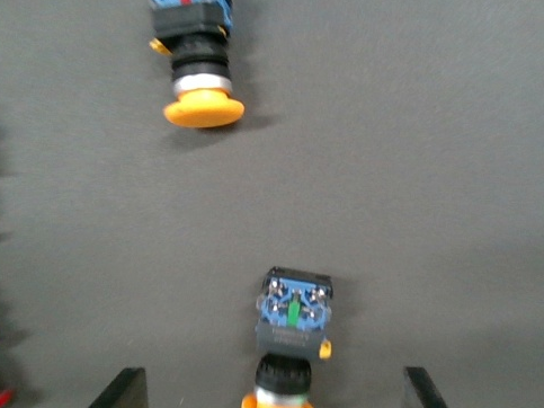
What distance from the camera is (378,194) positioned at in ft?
0.760

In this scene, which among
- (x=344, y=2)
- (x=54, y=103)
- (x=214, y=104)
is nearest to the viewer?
(x=214, y=104)

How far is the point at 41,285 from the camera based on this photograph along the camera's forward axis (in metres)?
0.255

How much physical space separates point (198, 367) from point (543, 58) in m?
0.249

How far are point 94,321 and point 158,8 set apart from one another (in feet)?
0.564

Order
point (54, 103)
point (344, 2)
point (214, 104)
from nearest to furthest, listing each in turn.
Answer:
point (214, 104) < point (344, 2) < point (54, 103)

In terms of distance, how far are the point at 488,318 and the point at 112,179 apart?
0.724 ft

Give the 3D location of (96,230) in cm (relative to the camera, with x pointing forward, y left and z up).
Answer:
(25.0, 9.9, -1.5)

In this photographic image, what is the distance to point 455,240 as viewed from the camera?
22.7 centimetres

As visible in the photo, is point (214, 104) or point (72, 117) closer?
point (214, 104)

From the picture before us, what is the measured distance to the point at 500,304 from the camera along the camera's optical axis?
0.226m

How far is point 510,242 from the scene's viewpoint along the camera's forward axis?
0.735 feet

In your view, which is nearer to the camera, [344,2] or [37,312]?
[344,2]

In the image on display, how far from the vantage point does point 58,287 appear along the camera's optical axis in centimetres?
25.4

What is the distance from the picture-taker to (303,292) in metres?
0.212

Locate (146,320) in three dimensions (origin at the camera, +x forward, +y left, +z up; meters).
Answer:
(0.249, 0.071, -0.067)

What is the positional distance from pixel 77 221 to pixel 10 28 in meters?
0.112

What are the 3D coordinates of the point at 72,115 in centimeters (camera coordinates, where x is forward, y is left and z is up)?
(25.0, 11.0, 4.9)

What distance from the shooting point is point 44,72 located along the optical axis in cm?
25.1

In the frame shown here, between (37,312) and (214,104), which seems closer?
(214,104)

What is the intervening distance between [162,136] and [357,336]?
0.504 feet

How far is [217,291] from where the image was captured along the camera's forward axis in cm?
24.4

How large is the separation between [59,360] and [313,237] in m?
0.166
